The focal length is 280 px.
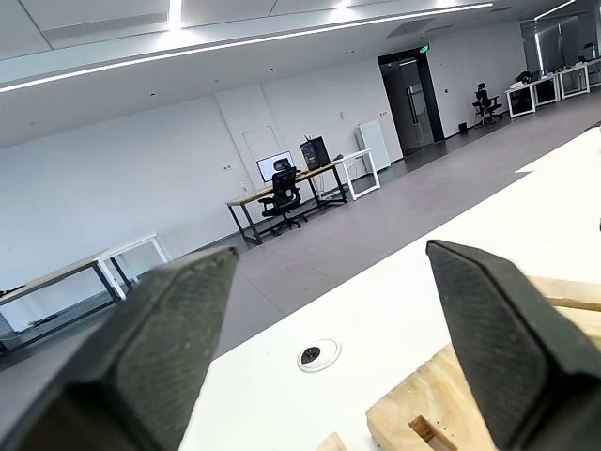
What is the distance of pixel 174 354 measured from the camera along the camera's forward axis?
6.3 centimetres

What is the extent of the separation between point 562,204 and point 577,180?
4.72 inches

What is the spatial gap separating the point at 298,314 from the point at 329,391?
6.26 inches

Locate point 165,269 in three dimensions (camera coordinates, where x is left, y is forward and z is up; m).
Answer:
(0.034, 0.068, -0.007)

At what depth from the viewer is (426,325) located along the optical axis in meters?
0.34

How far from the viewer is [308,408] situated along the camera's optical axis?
28.7 centimetres

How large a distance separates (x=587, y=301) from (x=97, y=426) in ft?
1.06

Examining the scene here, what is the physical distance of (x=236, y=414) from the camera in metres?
0.31

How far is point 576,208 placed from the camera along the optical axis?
44.2 cm

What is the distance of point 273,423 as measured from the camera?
0.28 m

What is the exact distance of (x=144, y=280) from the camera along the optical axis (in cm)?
6.5

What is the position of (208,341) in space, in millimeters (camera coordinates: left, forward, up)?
(27, 76, -27)

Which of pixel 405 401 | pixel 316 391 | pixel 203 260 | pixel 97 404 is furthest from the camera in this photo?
pixel 316 391

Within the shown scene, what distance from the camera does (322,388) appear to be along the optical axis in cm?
30.3

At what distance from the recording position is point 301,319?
43.0cm

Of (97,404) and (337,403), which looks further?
(337,403)

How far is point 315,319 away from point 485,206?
0.42 metres

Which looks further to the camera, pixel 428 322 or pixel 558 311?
pixel 428 322

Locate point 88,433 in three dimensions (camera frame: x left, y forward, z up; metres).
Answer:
(0.037, 0.048, -0.033)

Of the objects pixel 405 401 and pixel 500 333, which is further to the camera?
pixel 405 401

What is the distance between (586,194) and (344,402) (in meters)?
0.53

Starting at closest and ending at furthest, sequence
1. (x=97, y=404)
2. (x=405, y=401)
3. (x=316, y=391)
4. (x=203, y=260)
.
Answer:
(x=97, y=404) → (x=203, y=260) → (x=405, y=401) → (x=316, y=391)

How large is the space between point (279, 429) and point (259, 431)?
2.1cm
